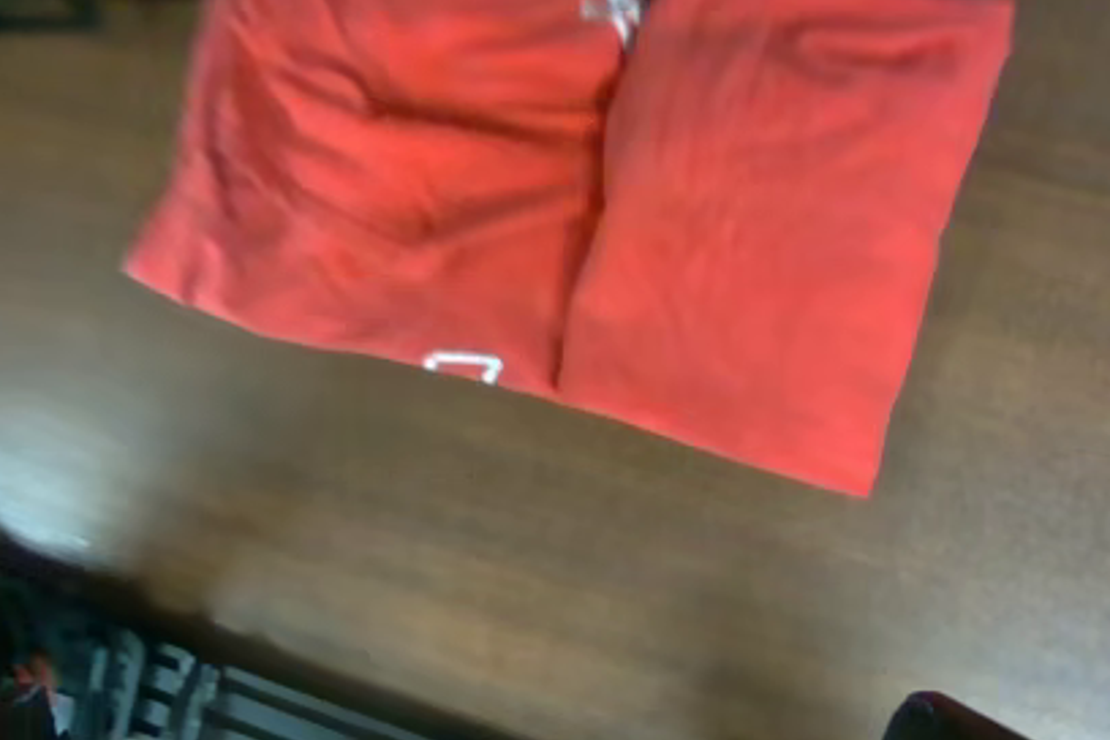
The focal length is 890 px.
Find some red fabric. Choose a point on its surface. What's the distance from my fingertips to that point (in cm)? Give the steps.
Where the fingertips would meet: pixel (466, 735), depth: about 9.5 cm
Red fabric: pixel (401, 172), depth: about 45.0 cm
Forward = object depth - fingertip depth = 45.0 - 9.5 = 35.5 cm
Right of the fingertips: about -3.4 cm
Down from the fingertips: about -15.6 cm
Total distance = sqrt(forward^2 + right^2 + down^2) = sqrt(35.5^2 + (-3.4)^2 + (-15.6)^2) = 38.9 cm
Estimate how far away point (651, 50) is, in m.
0.408
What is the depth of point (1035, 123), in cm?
39.8
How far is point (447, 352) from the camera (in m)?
0.455
